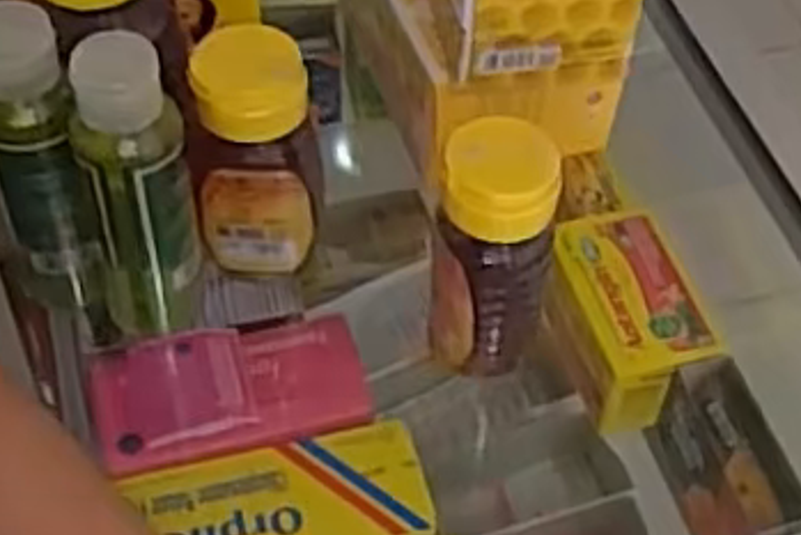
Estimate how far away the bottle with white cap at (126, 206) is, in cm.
44.6
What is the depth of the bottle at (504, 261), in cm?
46.2
